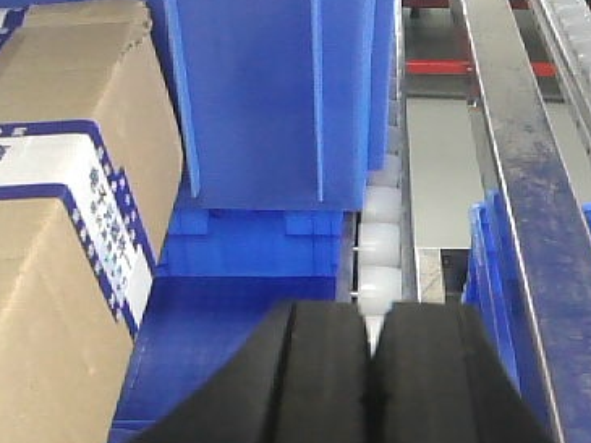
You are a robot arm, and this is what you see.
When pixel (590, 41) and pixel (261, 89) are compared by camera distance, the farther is pixel (590, 41).
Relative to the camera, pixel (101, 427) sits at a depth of 29.0 centimeters.
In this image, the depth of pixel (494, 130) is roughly 44.0 centimeters.
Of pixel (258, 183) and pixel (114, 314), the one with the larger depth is pixel (258, 183).
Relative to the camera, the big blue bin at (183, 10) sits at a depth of 33.8 centimeters.
